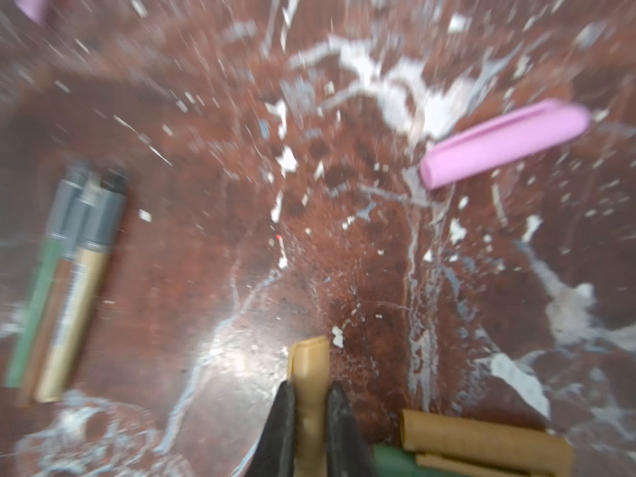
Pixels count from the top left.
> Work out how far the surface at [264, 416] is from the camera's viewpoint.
12.5 cm
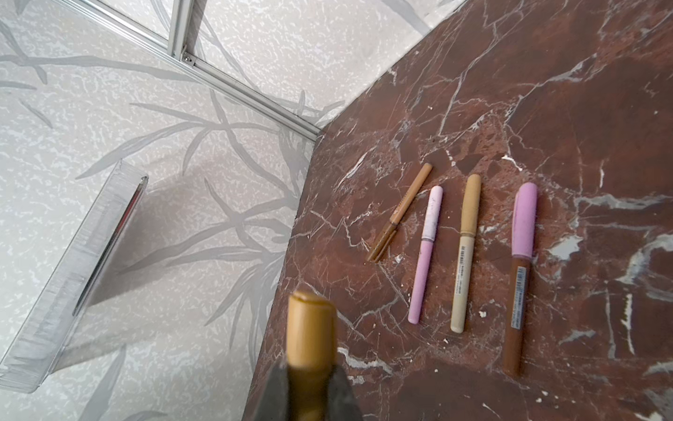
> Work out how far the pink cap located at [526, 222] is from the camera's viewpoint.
27.0 cm
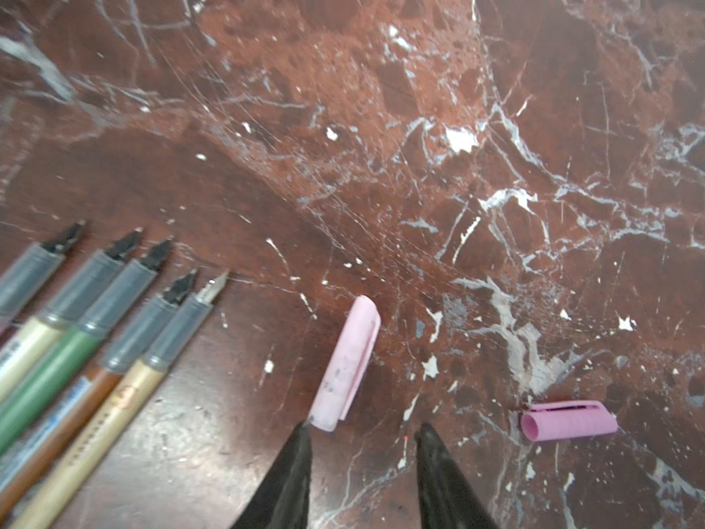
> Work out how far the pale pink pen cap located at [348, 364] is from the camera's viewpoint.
13.8 cm
